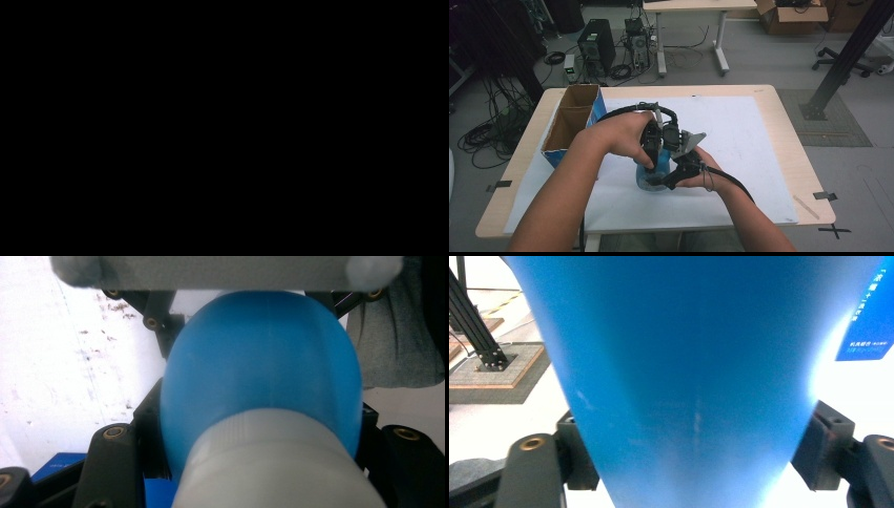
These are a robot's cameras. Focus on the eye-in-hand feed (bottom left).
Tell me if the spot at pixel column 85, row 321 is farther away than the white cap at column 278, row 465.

Yes

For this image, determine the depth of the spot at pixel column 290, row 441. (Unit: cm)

5.8 cm

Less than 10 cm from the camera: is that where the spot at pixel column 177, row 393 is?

Yes

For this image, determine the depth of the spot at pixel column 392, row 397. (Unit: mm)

956 mm

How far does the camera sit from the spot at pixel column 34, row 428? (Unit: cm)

32.4 cm

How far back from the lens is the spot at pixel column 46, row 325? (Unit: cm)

25.8 cm

